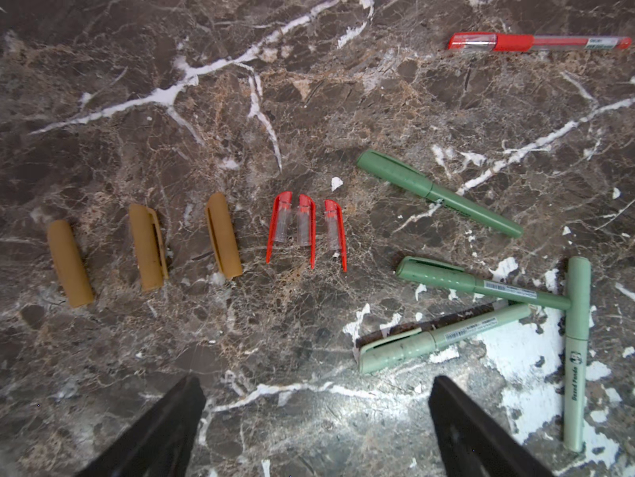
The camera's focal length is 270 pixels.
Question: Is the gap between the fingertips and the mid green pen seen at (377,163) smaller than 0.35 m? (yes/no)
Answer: yes

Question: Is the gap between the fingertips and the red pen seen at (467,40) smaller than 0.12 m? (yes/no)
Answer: no

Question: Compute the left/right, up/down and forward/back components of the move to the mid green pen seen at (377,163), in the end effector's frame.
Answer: right 0.050 m, up 0.046 m and forward 0.138 m

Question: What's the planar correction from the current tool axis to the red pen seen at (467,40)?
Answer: right 0.124 m and up 0.123 m

